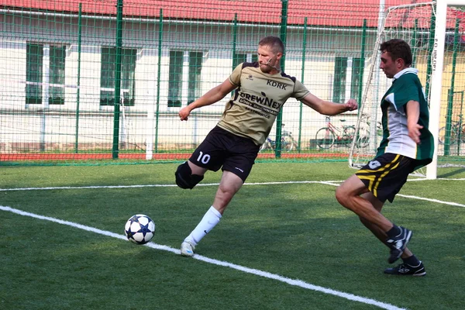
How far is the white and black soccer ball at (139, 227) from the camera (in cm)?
611.3
